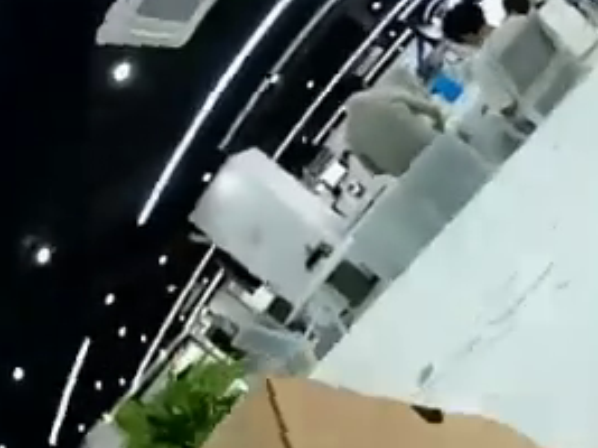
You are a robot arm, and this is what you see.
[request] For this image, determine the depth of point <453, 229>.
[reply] Along the camera's viewing axis, point <453, 229> is 87 cm out.
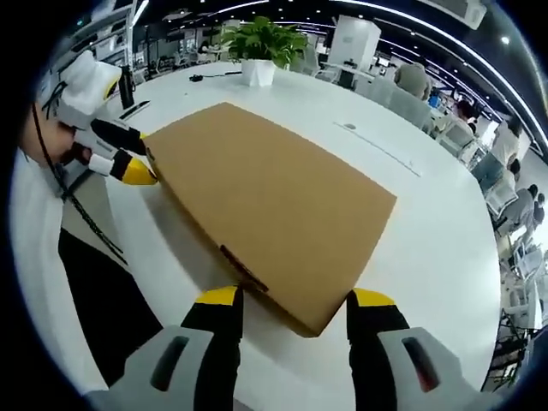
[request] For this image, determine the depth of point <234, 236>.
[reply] Along the camera's viewing axis, point <234, 236> is 12 cm out.
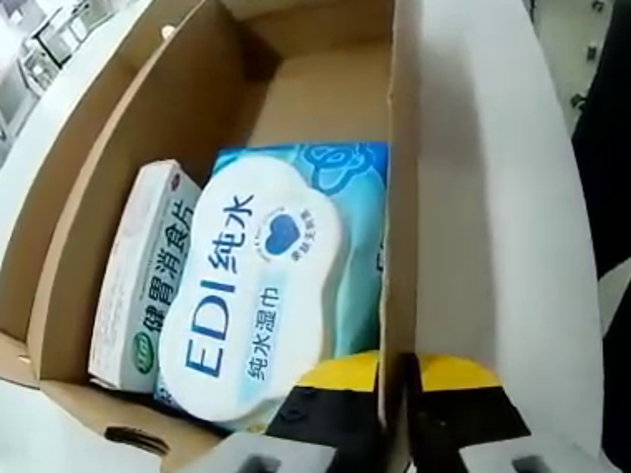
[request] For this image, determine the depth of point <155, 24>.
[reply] Along the camera's viewing axis, point <155, 24> is 27 cm out.
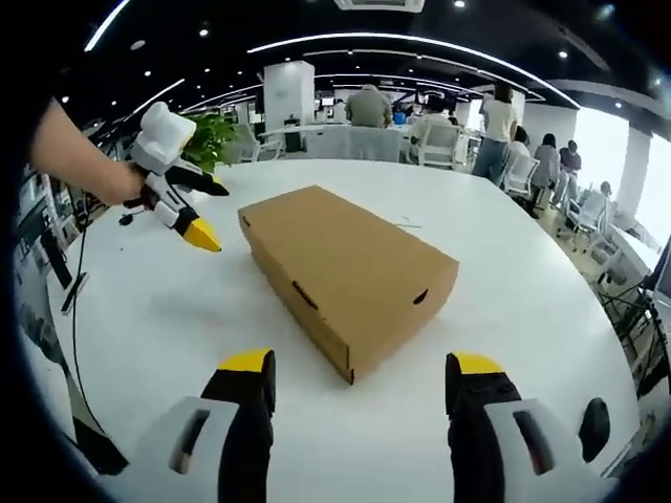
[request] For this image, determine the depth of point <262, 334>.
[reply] Along the camera's viewing axis, point <262, 334> is 25 cm out.
